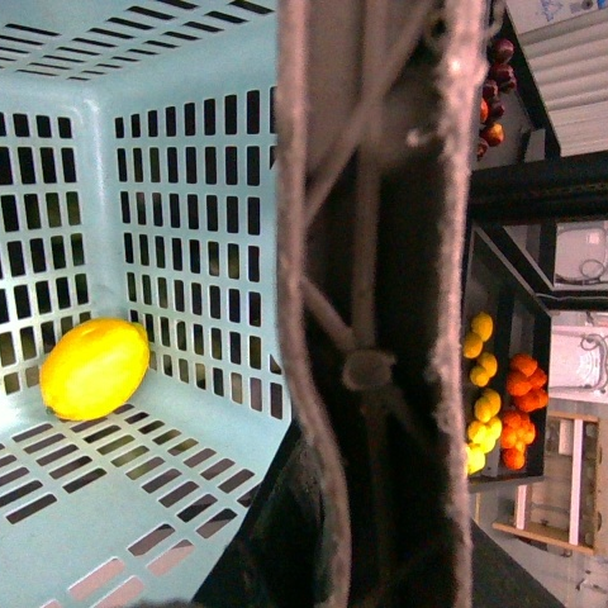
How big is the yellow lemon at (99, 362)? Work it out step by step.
Actual size ~ 7.2 cm
Endpoints: (56, 415), (132, 323)
Size in pixels = sqrt((132 - 56)**2 + (415 - 323)**2) = 119 px
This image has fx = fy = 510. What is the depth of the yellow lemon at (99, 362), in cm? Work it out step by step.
Distance = focal length * actual size / size in pixels = 510 * 7.2 / 119 = 30.9 cm
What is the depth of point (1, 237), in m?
0.282
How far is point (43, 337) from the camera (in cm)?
31.6
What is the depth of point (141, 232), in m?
0.318
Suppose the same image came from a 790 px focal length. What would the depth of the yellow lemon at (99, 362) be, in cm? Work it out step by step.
Distance = focal length * actual size / size in pixels = 790 * 7.2 / 119 = 47.8 cm
